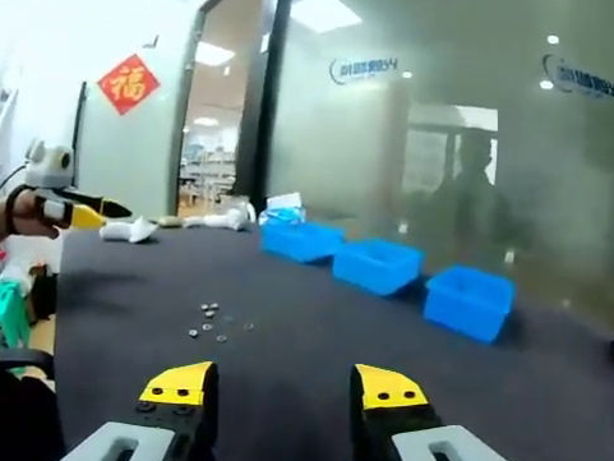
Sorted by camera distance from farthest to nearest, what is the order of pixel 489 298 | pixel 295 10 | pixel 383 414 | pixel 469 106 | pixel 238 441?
pixel 295 10, pixel 469 106, pixel 489 298, pixel 238 441, pixel 383 414

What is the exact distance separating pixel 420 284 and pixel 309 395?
362 millimetres

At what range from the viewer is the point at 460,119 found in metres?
0.534

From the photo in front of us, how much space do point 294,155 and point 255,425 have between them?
86.8 cm

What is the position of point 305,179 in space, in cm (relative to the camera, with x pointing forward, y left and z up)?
(88.8, 0.3, 16.9)

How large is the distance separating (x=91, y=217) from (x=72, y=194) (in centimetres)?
10.7

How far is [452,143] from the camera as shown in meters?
0.556

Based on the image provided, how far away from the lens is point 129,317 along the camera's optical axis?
235mm

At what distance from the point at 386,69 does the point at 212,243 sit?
0.659m

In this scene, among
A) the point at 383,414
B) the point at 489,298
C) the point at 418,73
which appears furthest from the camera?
the point at 418,73

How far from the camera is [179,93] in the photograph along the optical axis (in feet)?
5.071

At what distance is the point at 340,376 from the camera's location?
207 mm

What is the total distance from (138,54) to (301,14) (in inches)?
47.87

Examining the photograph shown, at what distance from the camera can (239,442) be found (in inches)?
4.90

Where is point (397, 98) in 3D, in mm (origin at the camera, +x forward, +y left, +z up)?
(640, -249, 353)

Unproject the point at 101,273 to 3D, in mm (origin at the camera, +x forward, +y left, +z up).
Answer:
(318, 308, -64)

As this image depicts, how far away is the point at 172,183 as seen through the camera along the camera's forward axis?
168.7 cm

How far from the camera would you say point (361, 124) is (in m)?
0.724

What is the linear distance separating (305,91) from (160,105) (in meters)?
1.202

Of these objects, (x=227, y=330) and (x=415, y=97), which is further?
(x=415, y=97)

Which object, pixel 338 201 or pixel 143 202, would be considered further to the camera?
pixel 143 202

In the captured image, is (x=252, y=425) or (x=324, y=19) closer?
(x=252, y=425)

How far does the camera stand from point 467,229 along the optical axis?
1.801ft
